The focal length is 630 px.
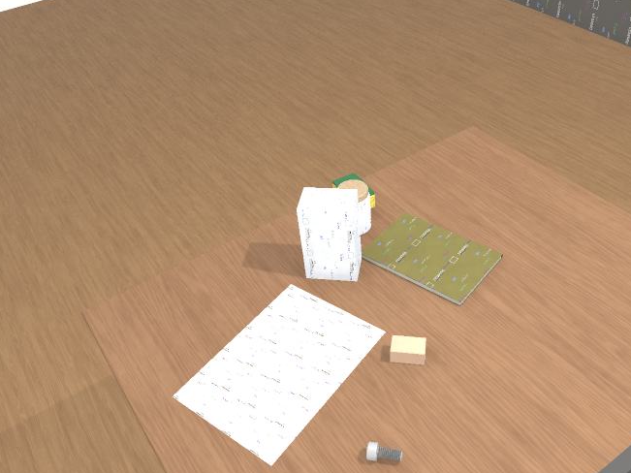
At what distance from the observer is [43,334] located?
7.288 ft

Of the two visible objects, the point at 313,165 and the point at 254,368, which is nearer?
the point at 254,368

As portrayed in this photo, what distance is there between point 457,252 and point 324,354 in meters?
0.33

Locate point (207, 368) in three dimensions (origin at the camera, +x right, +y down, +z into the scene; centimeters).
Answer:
(-17.7, 21.8, 104.7)

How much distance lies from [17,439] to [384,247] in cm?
136.3

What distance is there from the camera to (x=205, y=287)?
1193mm

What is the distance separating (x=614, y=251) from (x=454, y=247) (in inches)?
11.57

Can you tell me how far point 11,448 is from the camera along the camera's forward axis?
6.194 feet

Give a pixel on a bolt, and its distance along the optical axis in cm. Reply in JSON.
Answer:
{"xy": [382, 453], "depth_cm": 88.3}

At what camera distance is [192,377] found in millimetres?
1037

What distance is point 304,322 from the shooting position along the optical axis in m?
1.10

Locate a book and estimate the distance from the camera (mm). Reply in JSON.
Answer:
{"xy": [432, 258], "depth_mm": 1178}

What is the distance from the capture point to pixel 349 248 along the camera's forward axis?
111.5 centimetres

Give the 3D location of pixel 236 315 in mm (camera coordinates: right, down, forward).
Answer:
(-139, 141, 1132)

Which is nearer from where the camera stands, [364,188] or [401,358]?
[401,358]

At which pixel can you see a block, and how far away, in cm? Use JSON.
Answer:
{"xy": [407, 350], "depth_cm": 100.0}

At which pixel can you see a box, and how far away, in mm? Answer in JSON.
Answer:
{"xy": [330, 233], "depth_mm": 1099}

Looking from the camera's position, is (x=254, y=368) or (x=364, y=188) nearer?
(x=254, y=368)

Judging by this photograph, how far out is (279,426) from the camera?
951mm

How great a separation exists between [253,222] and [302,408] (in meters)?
1.66

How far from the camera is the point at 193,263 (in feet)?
4.09
